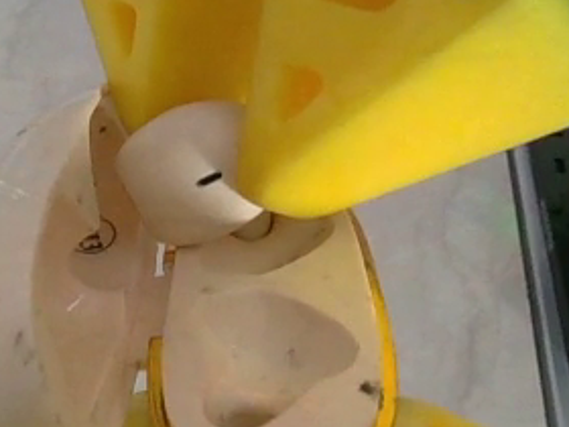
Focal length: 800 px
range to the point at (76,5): 601 millimetres
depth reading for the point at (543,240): 479 millimetres
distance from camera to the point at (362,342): 73 millimetres
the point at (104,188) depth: 79 millimetres
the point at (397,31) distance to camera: 64 millimetres
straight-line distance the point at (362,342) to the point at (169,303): 20 millimetres
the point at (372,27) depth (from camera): 66 millimetres
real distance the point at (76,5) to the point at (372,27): 579 millimetres
